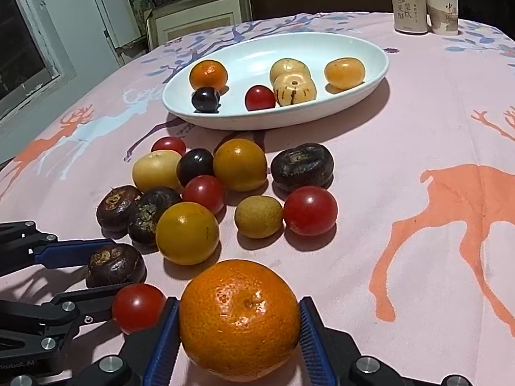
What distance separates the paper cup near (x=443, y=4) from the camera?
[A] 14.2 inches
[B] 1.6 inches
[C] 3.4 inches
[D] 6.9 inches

A

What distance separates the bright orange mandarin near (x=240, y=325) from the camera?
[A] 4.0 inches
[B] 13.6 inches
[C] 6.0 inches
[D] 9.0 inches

A

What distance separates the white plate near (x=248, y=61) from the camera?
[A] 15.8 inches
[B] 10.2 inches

A

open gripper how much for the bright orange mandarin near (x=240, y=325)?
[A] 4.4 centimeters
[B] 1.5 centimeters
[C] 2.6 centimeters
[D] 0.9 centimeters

A

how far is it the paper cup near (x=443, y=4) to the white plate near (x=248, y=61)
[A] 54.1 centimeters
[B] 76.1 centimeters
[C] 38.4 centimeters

C

